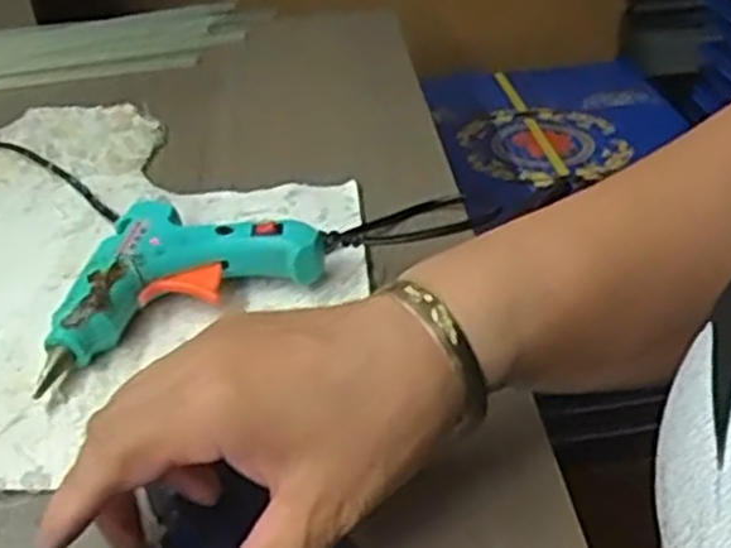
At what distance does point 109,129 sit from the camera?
582mm

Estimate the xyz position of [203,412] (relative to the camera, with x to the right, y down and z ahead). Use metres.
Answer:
(-0.047, 0.040, 0.256)

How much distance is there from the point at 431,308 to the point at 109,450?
10.7 cm

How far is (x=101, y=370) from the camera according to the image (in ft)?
1.249

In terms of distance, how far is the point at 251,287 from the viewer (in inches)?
16.76

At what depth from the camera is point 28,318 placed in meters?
0.412

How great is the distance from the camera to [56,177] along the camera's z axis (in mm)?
525

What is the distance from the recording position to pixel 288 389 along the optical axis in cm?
26.0

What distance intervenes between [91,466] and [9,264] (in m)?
0.225

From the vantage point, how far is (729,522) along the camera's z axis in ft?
0.519

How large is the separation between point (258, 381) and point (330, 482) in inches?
1.43

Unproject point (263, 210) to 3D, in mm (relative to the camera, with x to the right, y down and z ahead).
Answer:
(-58, -36, 496)

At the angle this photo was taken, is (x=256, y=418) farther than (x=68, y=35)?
No

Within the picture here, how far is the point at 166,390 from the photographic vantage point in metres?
0.267

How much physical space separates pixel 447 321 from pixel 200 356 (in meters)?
0.078

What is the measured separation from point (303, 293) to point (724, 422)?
0.903ft

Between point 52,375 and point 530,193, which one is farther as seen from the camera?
point 530,193

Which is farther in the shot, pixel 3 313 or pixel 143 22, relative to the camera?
pixel 143 22

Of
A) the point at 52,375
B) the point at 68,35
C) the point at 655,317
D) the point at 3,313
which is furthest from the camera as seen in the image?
the point at 68,35

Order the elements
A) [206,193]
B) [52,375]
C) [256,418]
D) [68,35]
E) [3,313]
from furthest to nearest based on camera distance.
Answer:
[68,35] → [206,193] → [3,313] → [52,375] → [256,418]

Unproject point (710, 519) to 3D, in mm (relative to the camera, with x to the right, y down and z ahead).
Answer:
(63, 45, 163)

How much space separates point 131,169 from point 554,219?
0.307 meters

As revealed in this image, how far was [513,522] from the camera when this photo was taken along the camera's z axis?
1.019 feet
